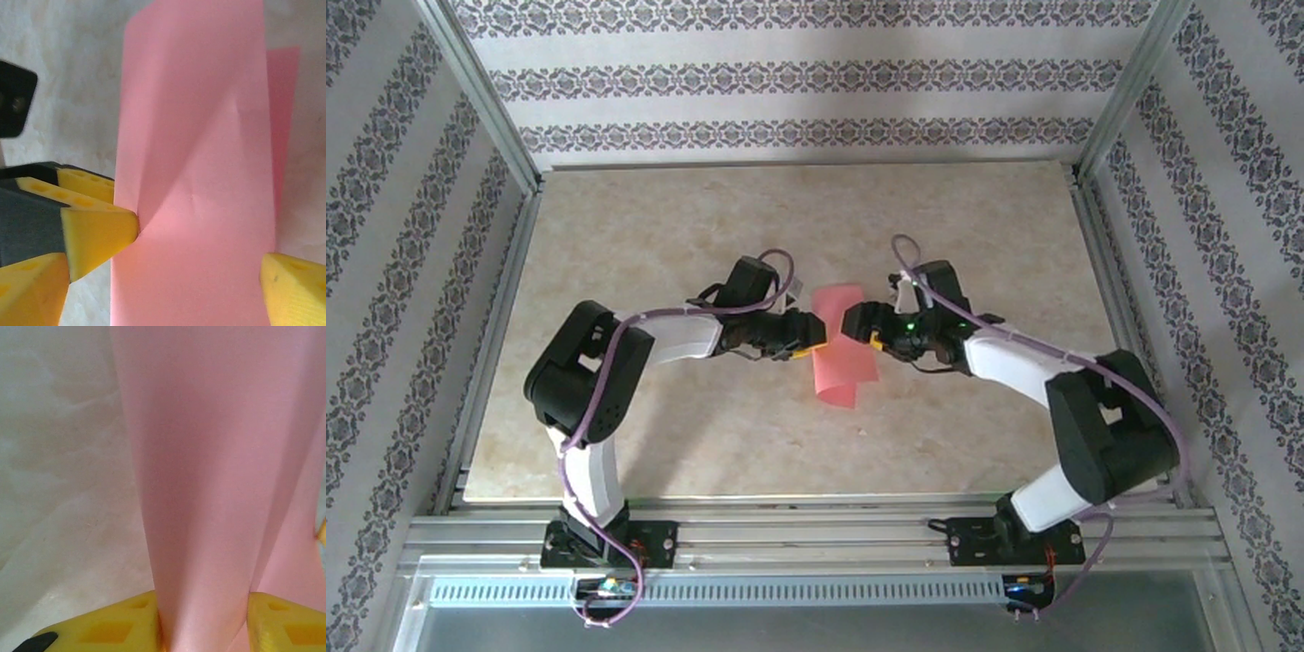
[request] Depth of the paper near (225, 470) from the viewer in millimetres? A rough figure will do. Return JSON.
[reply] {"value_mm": 140}
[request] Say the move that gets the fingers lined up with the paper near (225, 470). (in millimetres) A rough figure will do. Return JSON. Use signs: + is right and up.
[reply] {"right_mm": 8, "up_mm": 24}
